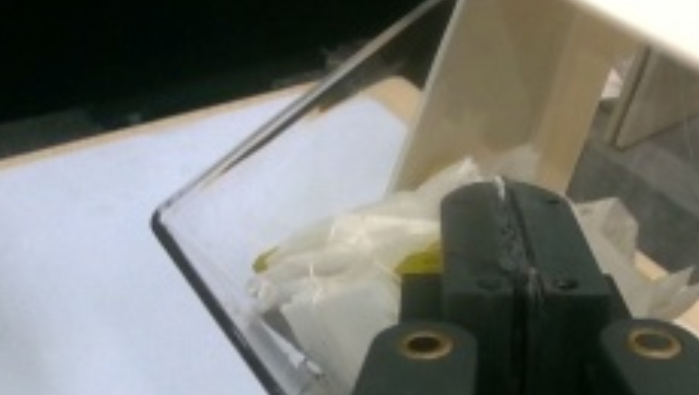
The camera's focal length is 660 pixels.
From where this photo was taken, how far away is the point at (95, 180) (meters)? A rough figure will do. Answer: 0.46 m
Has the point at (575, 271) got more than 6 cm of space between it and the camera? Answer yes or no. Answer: yes
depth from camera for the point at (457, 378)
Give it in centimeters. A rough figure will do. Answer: 6 cm
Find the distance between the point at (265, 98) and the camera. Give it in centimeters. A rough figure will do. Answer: 56 cm
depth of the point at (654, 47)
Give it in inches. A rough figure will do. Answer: 5 in
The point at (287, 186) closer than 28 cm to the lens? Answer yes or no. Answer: yes
